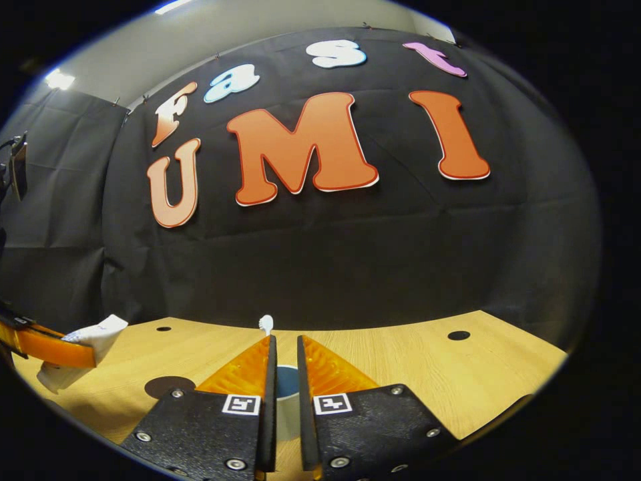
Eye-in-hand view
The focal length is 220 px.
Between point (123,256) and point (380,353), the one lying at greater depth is point (123,256).
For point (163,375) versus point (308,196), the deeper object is point (308,196).
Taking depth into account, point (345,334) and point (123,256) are 0.792 meters apart.
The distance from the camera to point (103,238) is 0.499 meters.
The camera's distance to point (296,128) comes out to 0.455 meters.
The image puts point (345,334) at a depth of 0.449 meters.
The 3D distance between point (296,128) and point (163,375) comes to 0.652 meters.
